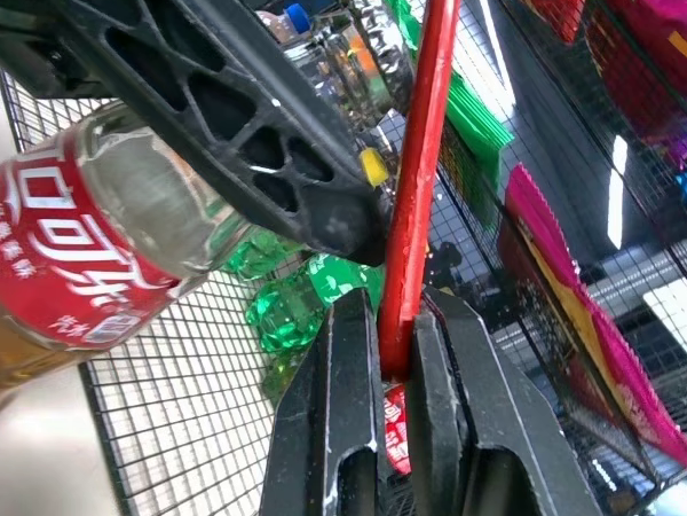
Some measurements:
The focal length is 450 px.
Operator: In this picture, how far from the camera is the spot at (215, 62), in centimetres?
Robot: 7.6
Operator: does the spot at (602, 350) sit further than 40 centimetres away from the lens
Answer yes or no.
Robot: No
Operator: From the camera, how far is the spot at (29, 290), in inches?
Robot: 3.9
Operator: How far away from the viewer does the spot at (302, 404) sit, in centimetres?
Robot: 6.7
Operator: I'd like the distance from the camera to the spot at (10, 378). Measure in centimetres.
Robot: 11.8
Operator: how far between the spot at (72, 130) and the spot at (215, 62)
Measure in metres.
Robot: 0.057
